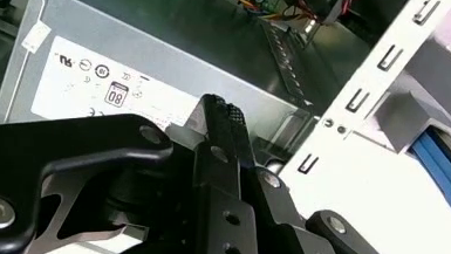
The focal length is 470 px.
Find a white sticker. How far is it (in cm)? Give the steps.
Pixel: (38, 33)
Endpoints: (27, 49), (45, 24)
Apparent size = √((45 - 27)² + (49 - 24)²) = 31 px
Physical size ≈ 1.4 cm
Distance = focal length · physical size / apparent size = 470 · 1.4 / 31 = 21.2 cm
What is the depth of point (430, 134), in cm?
35.3
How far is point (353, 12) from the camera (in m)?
0.20
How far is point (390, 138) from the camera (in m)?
0.38
